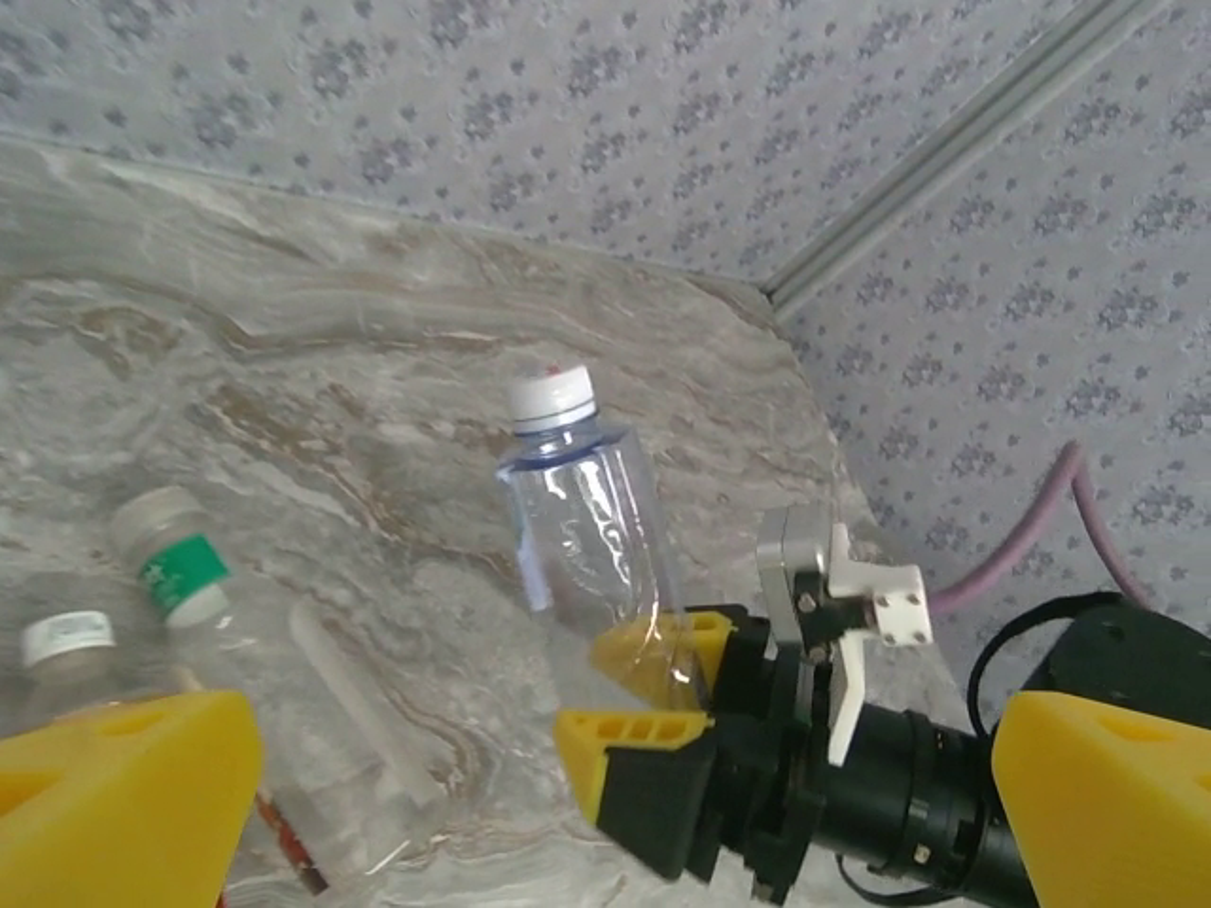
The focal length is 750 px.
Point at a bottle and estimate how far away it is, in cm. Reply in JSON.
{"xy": [347, 795], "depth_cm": 37.1}
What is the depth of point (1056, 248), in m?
0.727
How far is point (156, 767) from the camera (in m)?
0.074
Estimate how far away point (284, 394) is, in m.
0.460
